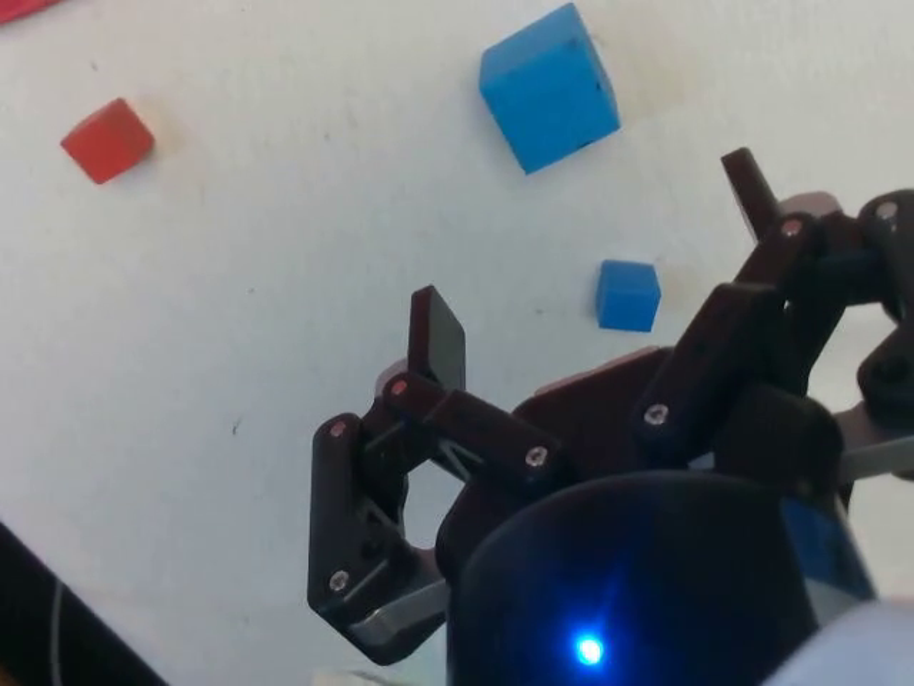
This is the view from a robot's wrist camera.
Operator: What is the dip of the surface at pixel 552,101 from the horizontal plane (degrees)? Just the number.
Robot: 1
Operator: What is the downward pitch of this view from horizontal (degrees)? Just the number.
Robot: 54
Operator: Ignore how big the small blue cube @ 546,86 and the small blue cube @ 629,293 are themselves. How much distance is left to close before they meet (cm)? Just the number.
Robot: 9.0
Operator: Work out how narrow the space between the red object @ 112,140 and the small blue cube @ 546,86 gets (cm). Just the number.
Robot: 18.0
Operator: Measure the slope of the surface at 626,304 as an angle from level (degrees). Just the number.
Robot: 1
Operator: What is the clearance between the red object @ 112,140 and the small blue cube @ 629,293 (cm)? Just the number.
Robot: 25.0
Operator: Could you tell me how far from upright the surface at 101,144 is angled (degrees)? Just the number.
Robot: 83
